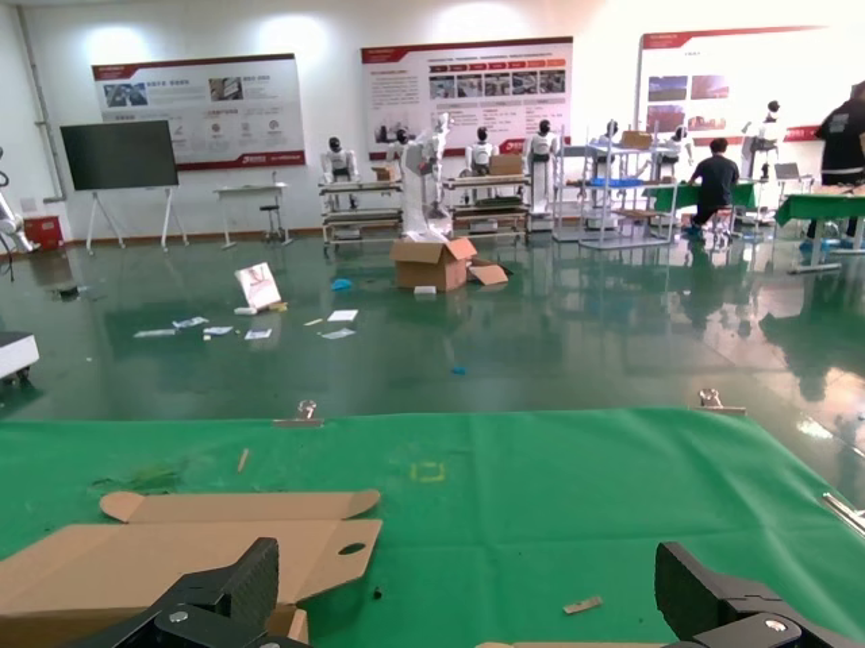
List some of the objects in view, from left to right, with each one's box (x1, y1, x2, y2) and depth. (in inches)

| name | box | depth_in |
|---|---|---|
| open brown cardboard box | [0, 491, 381, 648] | 16.9 |
| red box | [24, 216, 64, 250] | 265.6 |
| black display screen | [61, 120, 178, 190] | 269.0 |
| framed wall poster | [92, 54, 305, 170] | 268.0 |
| metal binder clip | [273, 400, 323, 428] | 31.6 |
| white metal rack | [319, 181, 401, 255] | 264.6 |
| white humanoid robot | [322, 136, 360, 211] | 277.1 |
| framed wall poster | [361, 38, 573, 159] | 266.6 |
| open brown cardboard box | [391, 238, 477, 292] | 170.5 |
| white humanoid robot | [401, 113, 453, 240] | 231.3 |
| white metal rack | [443, 174, 528, 242] | 267.0 |
| white humanoid robot | [523, 119, 560, 231] | 270.2 |
| white metal rack | [553, 134, 678, 250] | 268.7 |
| framed wall poster | [635, 27, 865, 144] | 250.7 |
| white humanoid robot | [741, 100, 785, 181] | 250.4 |

